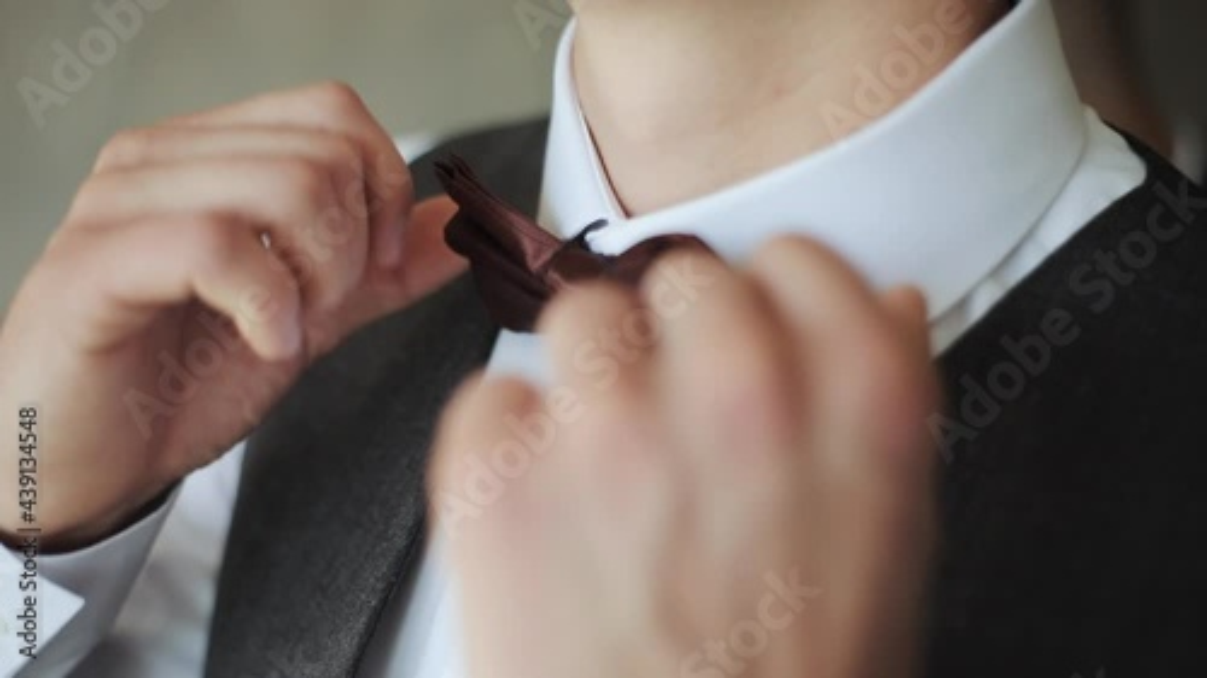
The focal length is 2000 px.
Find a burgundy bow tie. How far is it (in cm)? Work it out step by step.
Location: (529, 252)
Endpoints: (445, 230), (706, 249)
Apparent size = sqrt((706 - 445)^2 + (249 - 230)^2) = 262 px
True size ≈ 7.5 cm
Distance from the camera = focal length * true size / apparent size = 2000 * 7.5 / 262 = 57.3 cm
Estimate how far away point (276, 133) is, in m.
0.576
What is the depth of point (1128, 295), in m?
0.545
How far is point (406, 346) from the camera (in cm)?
66.0
